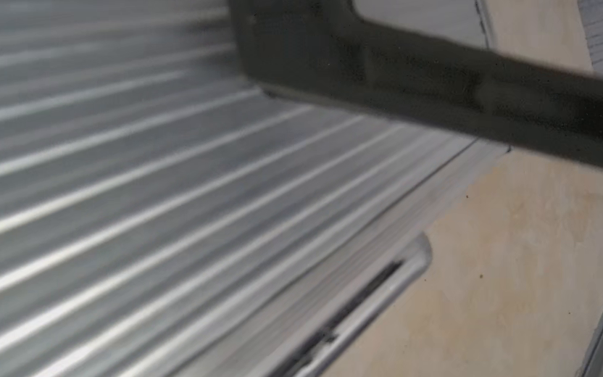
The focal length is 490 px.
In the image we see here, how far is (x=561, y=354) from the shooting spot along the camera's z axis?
30.8cm

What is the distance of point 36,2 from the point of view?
52mm

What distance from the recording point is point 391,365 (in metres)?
0.183

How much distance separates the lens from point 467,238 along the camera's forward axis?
241 millimetres

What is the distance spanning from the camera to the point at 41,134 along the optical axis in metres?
0.052

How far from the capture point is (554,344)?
30.2 centimetres

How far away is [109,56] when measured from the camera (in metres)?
0.058

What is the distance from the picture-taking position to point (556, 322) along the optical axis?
1.012 ft

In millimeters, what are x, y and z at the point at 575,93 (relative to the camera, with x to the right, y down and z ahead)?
(27, -9, 48)

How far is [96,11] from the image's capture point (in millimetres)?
57
